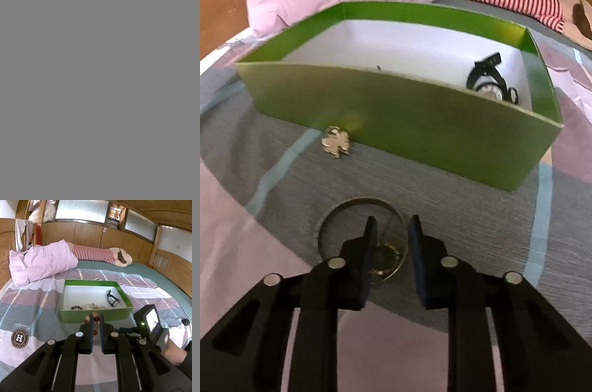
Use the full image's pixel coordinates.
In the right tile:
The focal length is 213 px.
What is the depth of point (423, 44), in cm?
25.8
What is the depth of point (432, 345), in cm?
8.9
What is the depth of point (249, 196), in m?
0.146
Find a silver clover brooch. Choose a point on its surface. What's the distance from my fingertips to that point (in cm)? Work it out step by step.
Where the fingertips would meet: pixel (395, 227), depth ~ 12.9 cm
Silver clover brooch: pixel (337, 143), depth ~ 16.2 cm
Ahead = object depth - fingertip depth = 16.2 - 12.9 = 3.3 cm
Right of the fingertips ~ -4.5 cm
Down from the fingertips ~ -5.6 cm
Total distance = sqrt(ahead**2 + right**2 + down**2) = sqrt(3.3**2 + (-4.5)**2 + (-5.6)**2) = 7.9 cm
